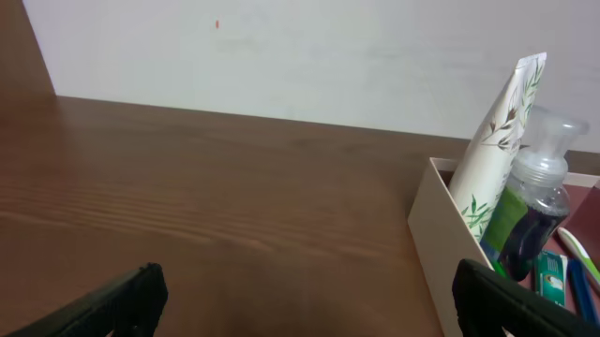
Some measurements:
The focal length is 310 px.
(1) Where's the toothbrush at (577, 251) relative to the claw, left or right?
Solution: right
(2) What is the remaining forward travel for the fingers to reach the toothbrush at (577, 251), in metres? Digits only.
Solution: 0.191
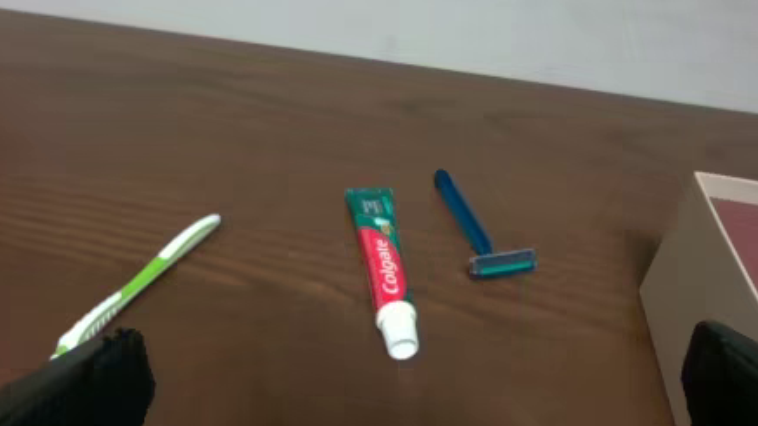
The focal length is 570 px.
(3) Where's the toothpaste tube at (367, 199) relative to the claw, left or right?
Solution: left
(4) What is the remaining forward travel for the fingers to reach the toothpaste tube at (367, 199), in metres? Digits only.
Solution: 0.270
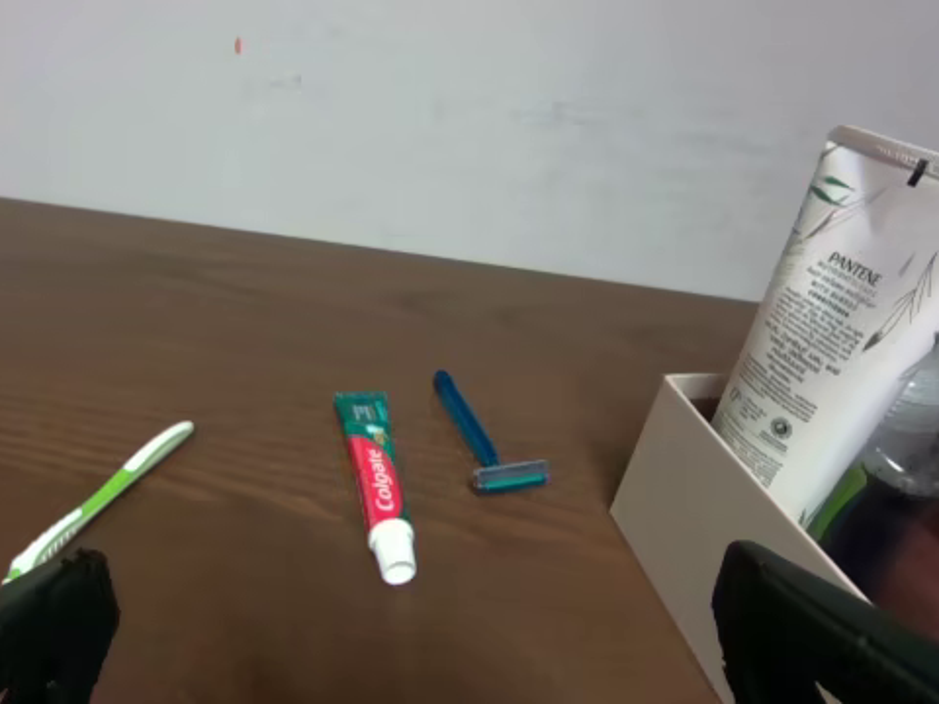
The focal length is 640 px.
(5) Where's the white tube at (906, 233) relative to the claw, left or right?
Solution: right
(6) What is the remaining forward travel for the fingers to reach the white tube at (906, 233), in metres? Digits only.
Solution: 0.134
